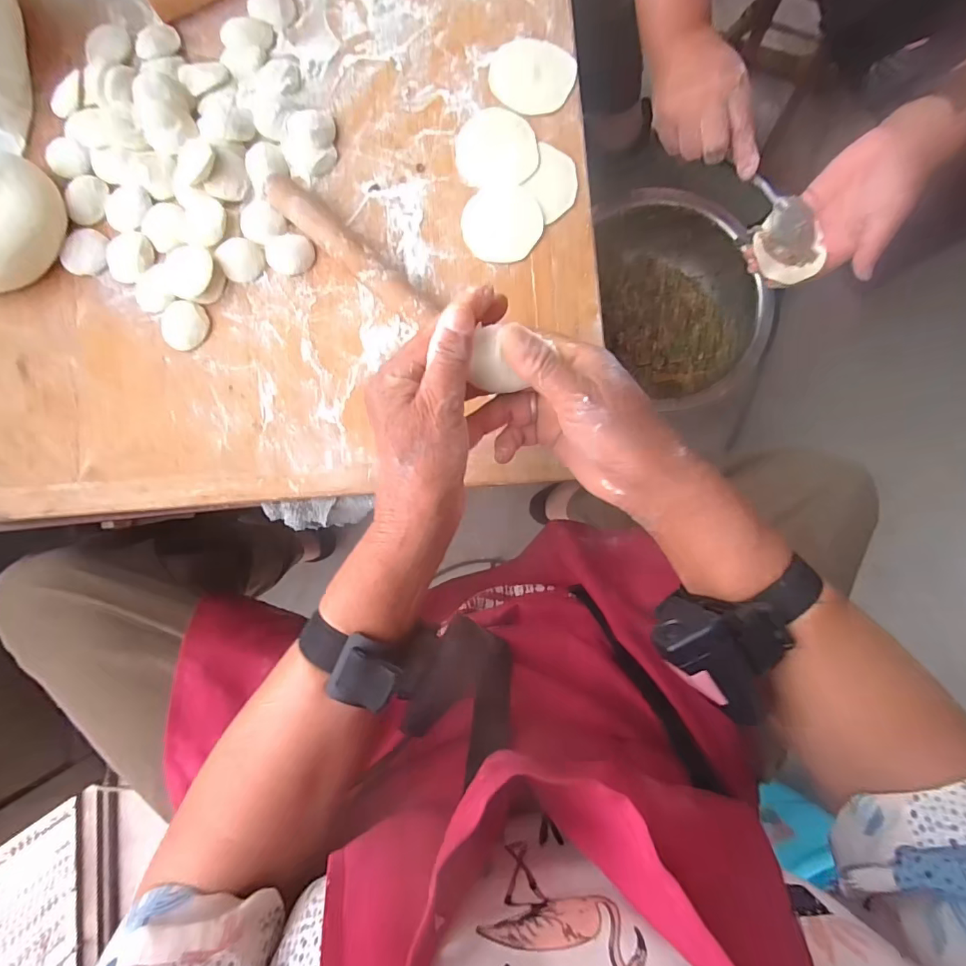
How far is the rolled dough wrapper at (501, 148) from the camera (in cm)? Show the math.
Edges: (454, 147), (538, 147)
Actual size ~ 7.4 cm
Apparent size = 538 - 454 = 84 px
Focal length ~ 480 px
Distance from the camera = focal length * actual size / apparent size = 480 * 7.4 / 84 = 42.3 cm
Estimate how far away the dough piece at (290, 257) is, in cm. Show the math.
Edges: (264, 254), (316, 254)
Actual size ~ 4.3 cm
Apparent size = 316 - 264 = 52 px
Distance from the camera = focal length * actual size / apparent size = 480 * 4.3 / 52 = 39.7 cm
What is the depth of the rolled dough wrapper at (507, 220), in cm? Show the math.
Edges: (460, 225), (544, 225)
Actual size ~ 7.3 cm
Apparent size = 544 - 460 = 84 px
Distance from the camera = focal length * actual size / apparent size = 480 * 7.3 / 84 = 41.7 cm
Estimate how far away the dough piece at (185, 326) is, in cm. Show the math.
Edges: (185, 300), (185, 352)
Actual size ~ 4.4 cm
Apparent size = 352 - 300 = 52 px
Distance from the camera = focal length * actual size / apparent size = 480 * 4.4 / 52 = 40.6 cm
